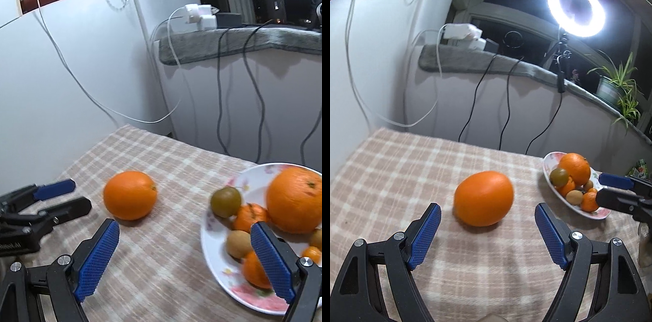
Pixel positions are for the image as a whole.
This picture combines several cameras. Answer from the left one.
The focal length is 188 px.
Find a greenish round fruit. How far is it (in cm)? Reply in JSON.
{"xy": [226, 201], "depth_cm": 17.6}
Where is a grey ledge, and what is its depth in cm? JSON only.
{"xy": [241, 41], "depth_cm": 29.8}
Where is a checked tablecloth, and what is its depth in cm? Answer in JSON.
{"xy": [151, 299], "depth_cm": 16.2}
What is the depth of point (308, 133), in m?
0.339
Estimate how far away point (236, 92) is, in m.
0.398
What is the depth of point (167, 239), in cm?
21.5
